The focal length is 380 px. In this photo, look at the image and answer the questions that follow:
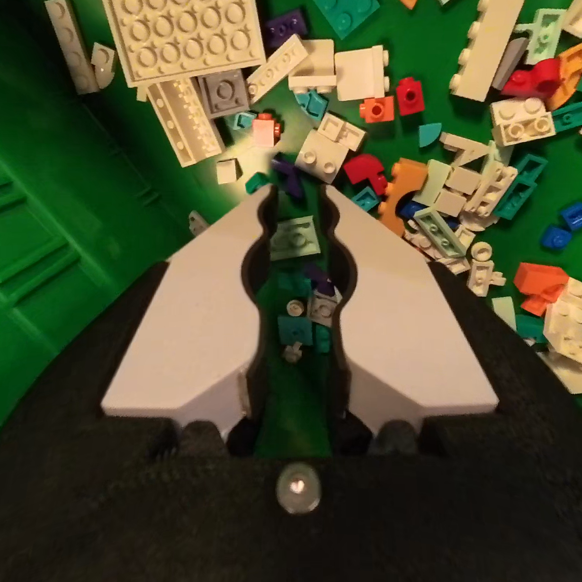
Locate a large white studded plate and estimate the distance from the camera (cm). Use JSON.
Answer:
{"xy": [183, 19], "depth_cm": 11.4}

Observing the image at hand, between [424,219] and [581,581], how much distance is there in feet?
0.38

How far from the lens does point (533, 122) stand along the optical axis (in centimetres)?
11.8

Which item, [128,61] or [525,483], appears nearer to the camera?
[525,483]

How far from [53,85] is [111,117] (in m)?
0.02

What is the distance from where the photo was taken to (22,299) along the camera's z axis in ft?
0.35

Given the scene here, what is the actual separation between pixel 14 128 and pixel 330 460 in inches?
5.26

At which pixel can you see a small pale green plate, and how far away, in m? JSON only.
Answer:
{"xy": [294, 238], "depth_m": 0.160}

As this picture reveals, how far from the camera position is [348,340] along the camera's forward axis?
0.08 m

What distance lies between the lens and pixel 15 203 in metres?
0.11

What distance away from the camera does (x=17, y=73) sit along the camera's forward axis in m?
0.12

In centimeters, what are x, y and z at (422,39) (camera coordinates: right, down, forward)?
(4.5, -8.6, 11.6)

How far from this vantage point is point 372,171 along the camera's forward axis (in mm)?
135

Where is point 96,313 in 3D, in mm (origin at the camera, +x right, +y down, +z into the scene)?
(-61, 6, 125)

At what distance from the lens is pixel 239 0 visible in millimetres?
110

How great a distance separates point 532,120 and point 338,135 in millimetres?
66

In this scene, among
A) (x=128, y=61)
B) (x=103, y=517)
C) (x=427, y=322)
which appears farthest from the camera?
(x=128, y=61)

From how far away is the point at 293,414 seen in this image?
17.8 cm

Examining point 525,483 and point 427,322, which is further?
point 427,322
